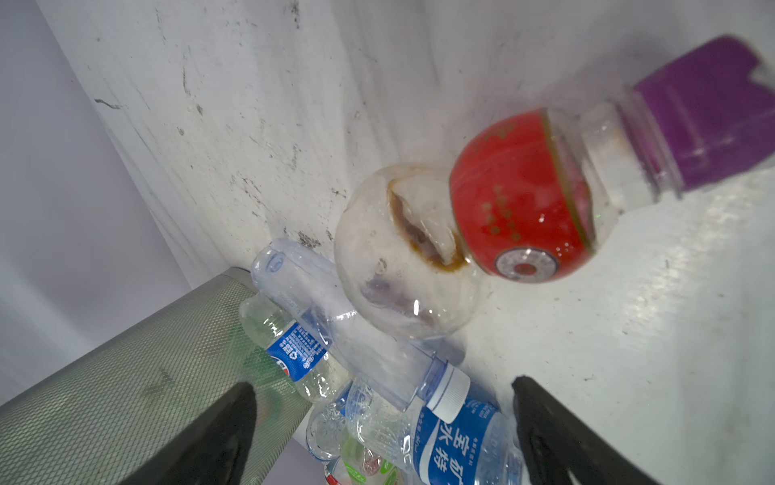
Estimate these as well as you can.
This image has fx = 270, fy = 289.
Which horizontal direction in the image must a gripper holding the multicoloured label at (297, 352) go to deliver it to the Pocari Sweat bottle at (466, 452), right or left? right
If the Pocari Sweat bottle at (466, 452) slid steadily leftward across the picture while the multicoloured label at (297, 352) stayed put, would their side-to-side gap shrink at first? yes
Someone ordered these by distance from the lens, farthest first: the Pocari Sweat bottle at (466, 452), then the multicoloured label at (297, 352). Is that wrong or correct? wrong
